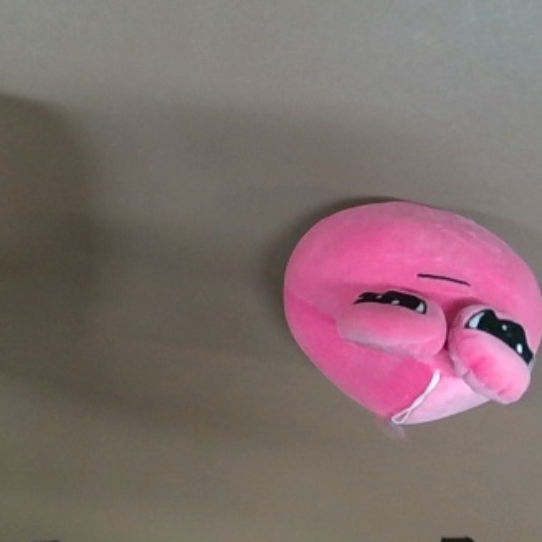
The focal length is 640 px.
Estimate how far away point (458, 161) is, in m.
0.49
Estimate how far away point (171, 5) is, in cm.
48.4
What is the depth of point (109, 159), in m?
0.54
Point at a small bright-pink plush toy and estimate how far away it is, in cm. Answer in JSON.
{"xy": [413, 308], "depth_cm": 36.2}
